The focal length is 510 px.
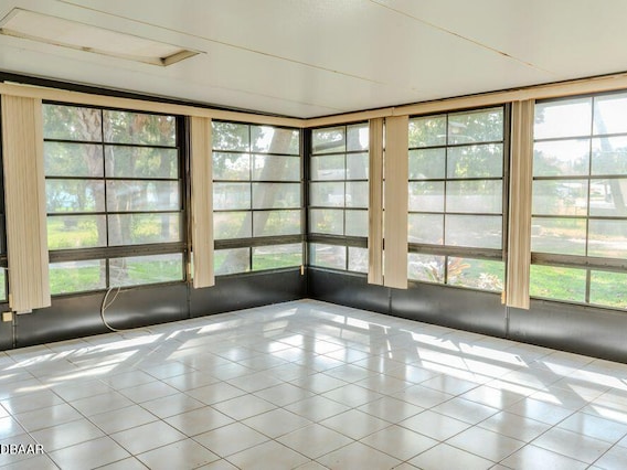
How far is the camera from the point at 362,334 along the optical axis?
5.72m

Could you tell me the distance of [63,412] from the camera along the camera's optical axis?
142 inches

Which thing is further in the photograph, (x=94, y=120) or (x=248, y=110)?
(x=248, y=110)

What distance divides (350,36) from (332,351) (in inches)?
118

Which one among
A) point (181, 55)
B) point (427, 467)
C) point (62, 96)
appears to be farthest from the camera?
point (62, 96)

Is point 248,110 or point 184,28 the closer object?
point 184,28

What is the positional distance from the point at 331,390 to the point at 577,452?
1758mm

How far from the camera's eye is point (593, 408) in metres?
3.73

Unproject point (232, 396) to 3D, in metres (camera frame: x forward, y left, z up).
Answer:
(3.92, 0.63, -1.25)

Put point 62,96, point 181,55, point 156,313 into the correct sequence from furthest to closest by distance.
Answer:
1. point 156,313
2. point 62,96
3. point 181,55

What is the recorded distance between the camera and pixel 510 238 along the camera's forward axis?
211 inches

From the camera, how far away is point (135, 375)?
4.35 metres

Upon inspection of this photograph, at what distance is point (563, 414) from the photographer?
3635mm

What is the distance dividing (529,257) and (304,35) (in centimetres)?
328

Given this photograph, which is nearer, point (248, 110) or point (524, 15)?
point (524, 15)

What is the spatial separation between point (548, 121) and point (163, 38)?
12.5ft

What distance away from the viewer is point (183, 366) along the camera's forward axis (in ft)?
15.1

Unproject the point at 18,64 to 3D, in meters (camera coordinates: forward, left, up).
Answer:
(4.45, 2.60, 1.50)

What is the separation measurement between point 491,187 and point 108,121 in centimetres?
430

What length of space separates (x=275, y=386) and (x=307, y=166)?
419cm

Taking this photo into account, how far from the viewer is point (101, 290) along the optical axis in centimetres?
560

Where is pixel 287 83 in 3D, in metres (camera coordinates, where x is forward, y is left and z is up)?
(5.08, 0.26, 1.52)

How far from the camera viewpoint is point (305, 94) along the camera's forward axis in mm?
5620
